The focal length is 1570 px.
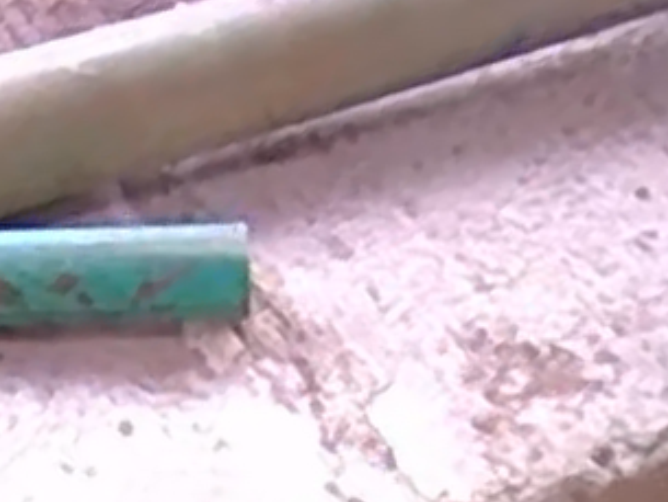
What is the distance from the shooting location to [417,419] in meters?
0.519

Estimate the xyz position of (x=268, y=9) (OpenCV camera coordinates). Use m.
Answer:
(-0.025, -0.091, 0.592)

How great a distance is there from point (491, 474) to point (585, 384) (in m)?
0.057

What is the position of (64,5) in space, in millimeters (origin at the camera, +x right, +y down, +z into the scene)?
(-137, -125, 793)

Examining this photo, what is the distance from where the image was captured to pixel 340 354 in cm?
53.6

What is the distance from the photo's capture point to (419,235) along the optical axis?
59.0 cm

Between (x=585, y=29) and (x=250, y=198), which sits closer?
(x=250, y=198)

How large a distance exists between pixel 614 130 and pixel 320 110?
0.416 ft

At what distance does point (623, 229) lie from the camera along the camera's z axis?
613 mm

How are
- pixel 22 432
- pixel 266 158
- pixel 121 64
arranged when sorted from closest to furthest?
pixel 22 432 → pixel 121 64 → pixel 266 158

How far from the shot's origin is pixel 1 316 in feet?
1.658

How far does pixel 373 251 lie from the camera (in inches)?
22.88

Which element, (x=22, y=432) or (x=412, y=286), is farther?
(x=412, y=286)

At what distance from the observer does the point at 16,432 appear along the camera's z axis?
49.1cm

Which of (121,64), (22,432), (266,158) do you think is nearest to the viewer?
(22,432)

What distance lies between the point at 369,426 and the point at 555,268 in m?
0.112

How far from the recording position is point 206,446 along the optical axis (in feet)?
1.633

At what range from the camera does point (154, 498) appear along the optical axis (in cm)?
48.0

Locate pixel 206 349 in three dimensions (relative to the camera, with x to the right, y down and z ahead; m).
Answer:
(-0.043, 0.033, 0.532)

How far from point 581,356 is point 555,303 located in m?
0.024

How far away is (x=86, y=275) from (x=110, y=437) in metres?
0.053

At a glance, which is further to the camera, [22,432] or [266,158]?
[266,158]

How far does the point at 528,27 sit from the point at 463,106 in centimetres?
4.4
